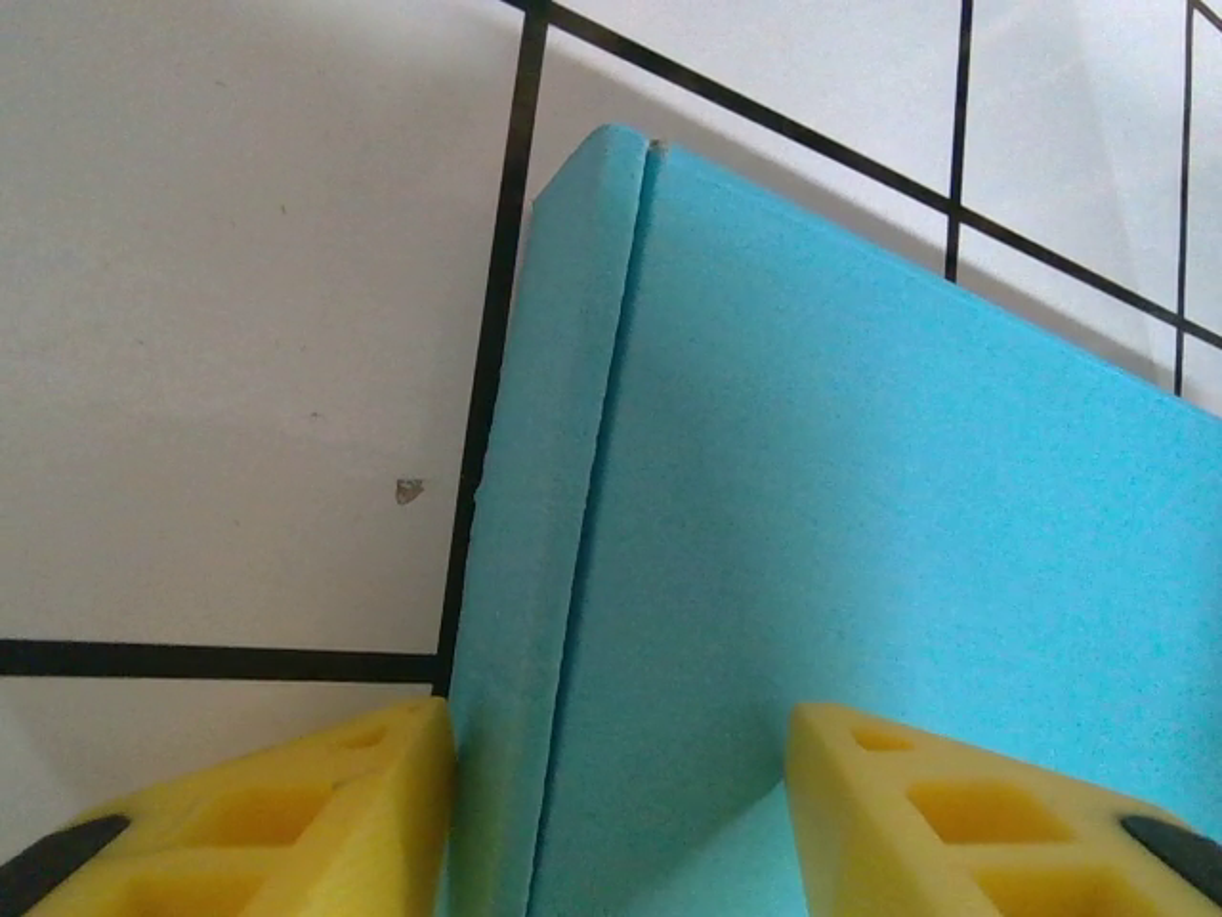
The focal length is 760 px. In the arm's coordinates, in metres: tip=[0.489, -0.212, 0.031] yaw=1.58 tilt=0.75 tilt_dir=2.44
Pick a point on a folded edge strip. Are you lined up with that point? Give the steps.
Folded edge strip: at (545, 497)
Spot straight below the gripper: (618, 738)
Offset right in the image ~ -0.013 m
Offset up in the image ~ 0.029 m
Image right, in the arm's axes = (cos(yaw), sin(yaw)) = (cos(1.58), sin(1.58)) = (-0.009, 1.000)
Image up, in the arm's axes = (-sin(yaw), cos(yaw)) = (-1.000, -0.009)
Move = offset right * image right + offset up * image up = -0.013 * (-0.009, 1.000) + 0.029 * (-1.000, -0.009) = (-0.029, -0.013) m
Goal = tip + move = (0.489, -0.212) + (-0.029, -0.013) = (0.460, -0.225) m
Length of the move = sqrt((-0.029)**2 + (-0.013)**2) = 0.032 m
Lined up (within 0.02 m)? 0.032 >= 0.02, so no
